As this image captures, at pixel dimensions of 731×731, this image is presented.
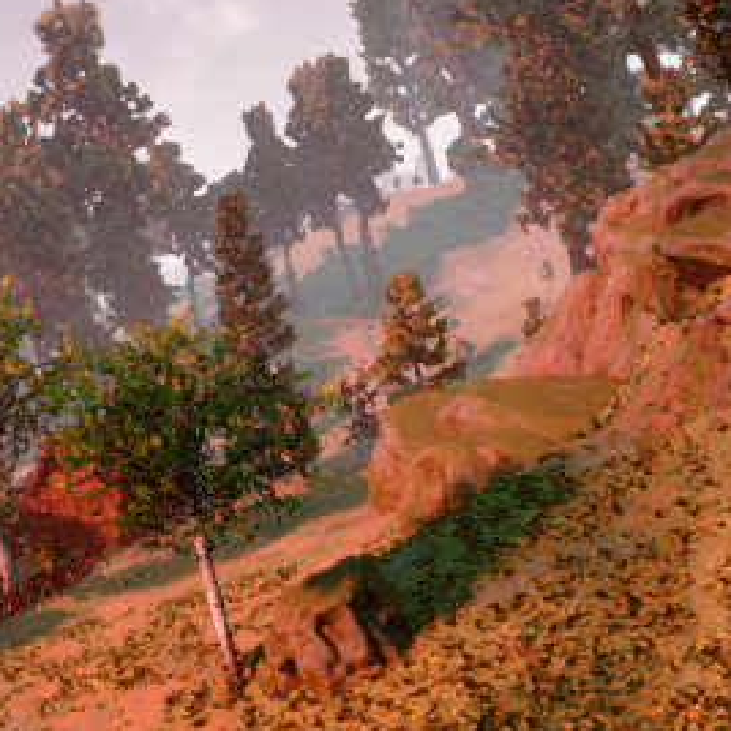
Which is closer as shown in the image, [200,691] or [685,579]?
[685,579]

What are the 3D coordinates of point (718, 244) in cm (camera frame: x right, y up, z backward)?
(946, 342, -2751)

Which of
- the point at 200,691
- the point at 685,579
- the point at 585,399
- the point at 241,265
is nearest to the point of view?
the point at 685,579

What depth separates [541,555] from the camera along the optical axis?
2504 cm

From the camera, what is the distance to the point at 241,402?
84.1ft

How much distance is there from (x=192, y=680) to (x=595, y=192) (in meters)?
61.4

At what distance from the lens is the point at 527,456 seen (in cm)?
3413

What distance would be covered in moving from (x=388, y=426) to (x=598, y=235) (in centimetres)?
1757

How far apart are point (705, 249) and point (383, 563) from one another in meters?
13.6

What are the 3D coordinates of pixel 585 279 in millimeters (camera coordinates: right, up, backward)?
(10444, 4367, -48175)

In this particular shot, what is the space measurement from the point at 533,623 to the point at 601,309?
2491cm

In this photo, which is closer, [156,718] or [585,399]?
[156,718]

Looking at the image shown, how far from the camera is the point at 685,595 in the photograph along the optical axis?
20.5 m

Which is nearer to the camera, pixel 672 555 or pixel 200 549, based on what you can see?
pixel 672 555

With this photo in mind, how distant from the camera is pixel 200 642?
1188 inches

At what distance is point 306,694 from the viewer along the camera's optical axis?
22.4 m

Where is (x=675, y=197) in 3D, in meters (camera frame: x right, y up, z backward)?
(10.81, 6.19, -35.65)

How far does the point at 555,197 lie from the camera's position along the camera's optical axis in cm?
8068

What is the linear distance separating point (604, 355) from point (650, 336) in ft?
22.4

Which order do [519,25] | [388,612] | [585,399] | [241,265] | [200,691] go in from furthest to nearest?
[519,25] → [241,265] → [585,399] → [200,691] → [388,612]

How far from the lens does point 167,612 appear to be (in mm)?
35780

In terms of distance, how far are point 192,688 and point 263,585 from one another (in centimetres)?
1099

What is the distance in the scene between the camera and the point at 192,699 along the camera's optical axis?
24.5m
